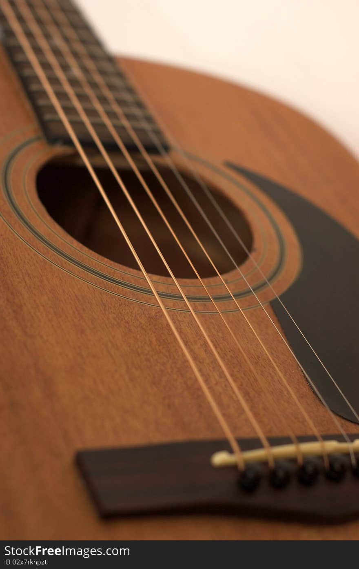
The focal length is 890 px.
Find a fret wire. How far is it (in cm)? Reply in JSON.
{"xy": [101, 121], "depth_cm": 40.2}
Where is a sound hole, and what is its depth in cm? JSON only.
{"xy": [108, 237], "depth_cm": 40.1}
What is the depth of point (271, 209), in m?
0.40
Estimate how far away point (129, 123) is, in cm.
41.2
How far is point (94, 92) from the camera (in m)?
0.42
